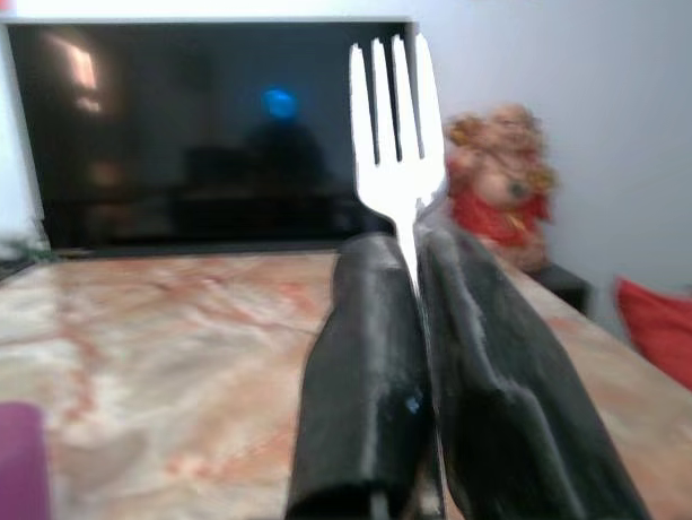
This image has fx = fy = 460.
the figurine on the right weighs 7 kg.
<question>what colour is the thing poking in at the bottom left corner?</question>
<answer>purple</answer>
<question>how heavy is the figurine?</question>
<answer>the figurine weighs 7 kg.</answer>
<question>Next: the spot at pixel [394, 299] or the fork near [396, 188], which is closer to the camera?</question>
<answer>spot at pixel [394, 299]</answer>
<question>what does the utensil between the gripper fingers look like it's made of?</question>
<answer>it looks like it's made of shiny metal.</answer>
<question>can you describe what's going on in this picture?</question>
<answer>a black gripper is holding a fork upright in front of a marbled surface. behind it there's a big dark screen with a few reflections, and a chubby figurine in red sits off to the right. there's also something red at the right edge and something purple in the lower left corner.</answer>
